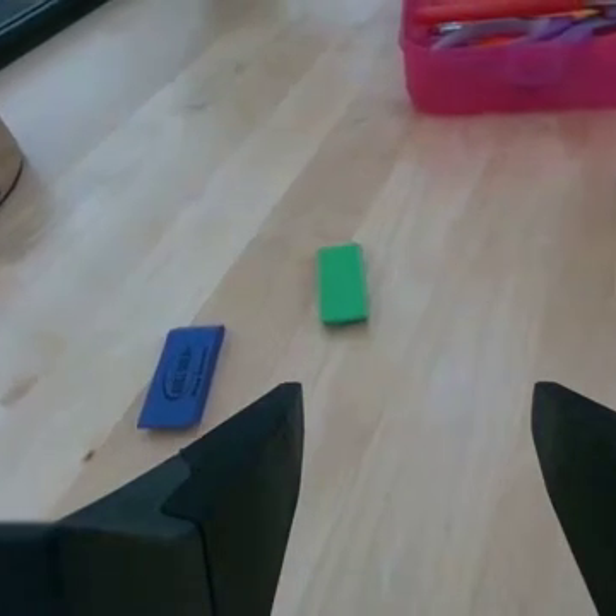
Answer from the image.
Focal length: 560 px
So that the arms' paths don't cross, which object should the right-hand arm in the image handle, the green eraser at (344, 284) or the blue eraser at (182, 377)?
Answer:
The green eraser
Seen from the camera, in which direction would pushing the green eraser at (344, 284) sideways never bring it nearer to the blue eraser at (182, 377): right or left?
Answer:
Right
